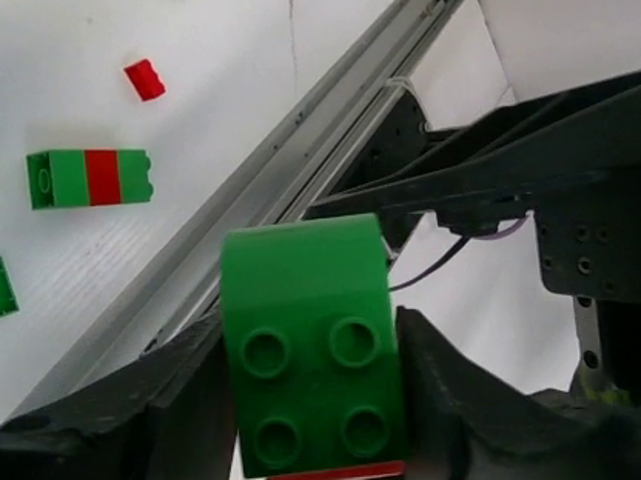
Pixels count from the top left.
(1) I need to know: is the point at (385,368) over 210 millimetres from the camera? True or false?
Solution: False.
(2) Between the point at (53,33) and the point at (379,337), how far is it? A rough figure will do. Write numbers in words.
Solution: Three hundred twenty-six millimetres.
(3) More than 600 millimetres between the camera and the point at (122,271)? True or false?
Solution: False.
